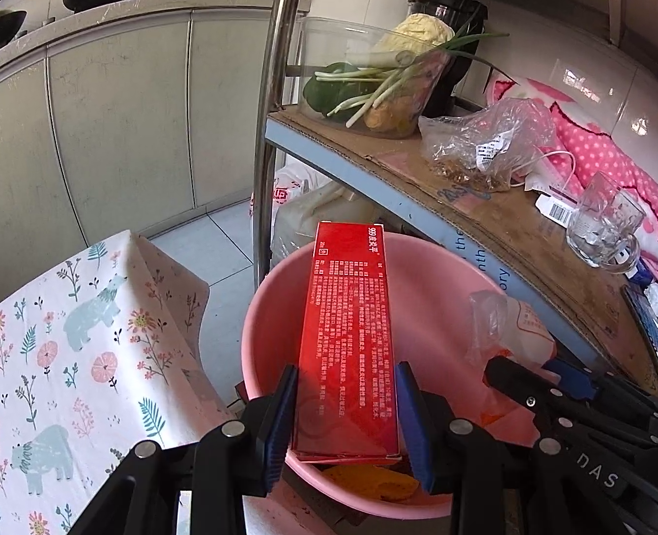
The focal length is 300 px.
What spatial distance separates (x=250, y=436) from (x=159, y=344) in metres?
0.126

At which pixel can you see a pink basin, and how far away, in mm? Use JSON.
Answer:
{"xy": [272, 306], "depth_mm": 206}

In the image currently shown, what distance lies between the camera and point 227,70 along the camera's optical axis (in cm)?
72.7

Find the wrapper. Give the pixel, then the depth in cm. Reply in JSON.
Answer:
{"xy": [513, 326], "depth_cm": 14.3}

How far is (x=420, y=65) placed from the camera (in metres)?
0.319

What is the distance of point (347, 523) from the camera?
0.281 metres

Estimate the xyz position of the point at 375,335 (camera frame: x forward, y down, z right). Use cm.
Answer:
(13.0, 3.0, 2.1)

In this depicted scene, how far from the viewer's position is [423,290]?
28.7 cm

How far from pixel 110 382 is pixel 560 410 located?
0.809ft

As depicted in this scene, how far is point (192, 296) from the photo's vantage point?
12.27 inches

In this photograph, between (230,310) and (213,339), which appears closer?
(213,339)

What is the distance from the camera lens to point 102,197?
688 mm

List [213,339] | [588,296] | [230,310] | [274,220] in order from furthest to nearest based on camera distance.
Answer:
[230,310] > [213,339] > [274,220] > [588,296]

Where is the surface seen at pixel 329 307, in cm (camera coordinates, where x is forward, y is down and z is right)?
(14.1, 1.9, 0.0)

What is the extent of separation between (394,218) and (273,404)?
0.961 feet

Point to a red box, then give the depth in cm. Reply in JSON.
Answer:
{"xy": [348, 341], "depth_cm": 12.8}

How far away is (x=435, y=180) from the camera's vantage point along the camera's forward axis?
314 mm

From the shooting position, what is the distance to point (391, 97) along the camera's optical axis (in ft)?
1.137

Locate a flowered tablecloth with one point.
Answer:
[56,355]

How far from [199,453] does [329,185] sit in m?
0.532

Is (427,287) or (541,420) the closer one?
(541,420)
